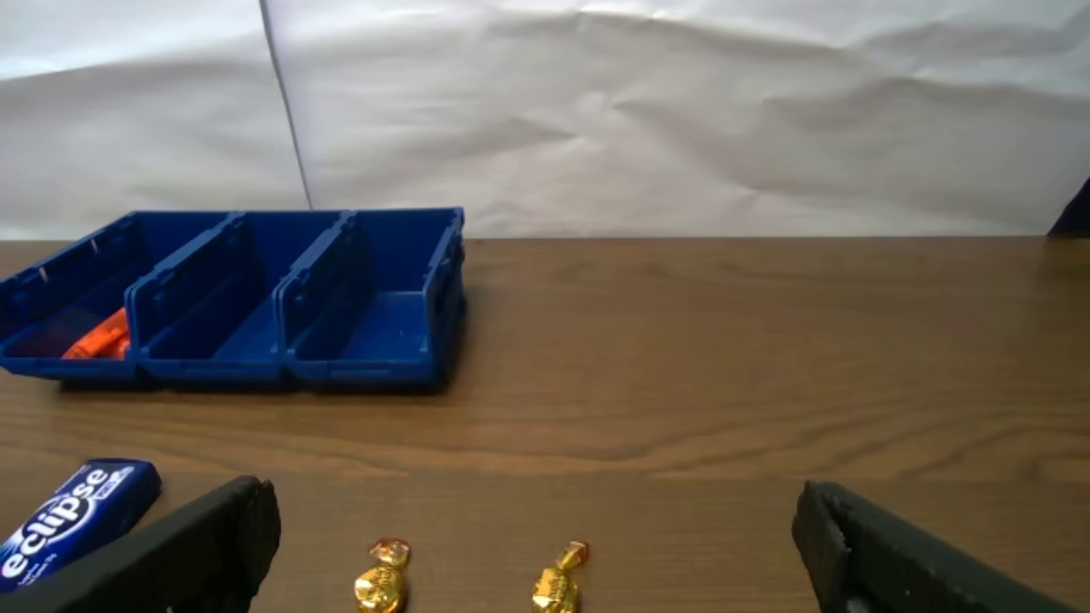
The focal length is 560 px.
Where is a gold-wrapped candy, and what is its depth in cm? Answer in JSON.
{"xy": [380, 584], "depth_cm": 26.0}
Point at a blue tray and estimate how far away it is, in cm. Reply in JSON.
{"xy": [312, 297], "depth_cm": 37.5}
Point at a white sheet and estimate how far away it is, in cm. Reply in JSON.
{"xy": [145, 118], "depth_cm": 54.2}
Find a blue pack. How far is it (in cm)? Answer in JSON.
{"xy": [92, 511], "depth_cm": 26.8}
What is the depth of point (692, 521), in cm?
29.3
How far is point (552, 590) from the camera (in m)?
0.25
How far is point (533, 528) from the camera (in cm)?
29.2
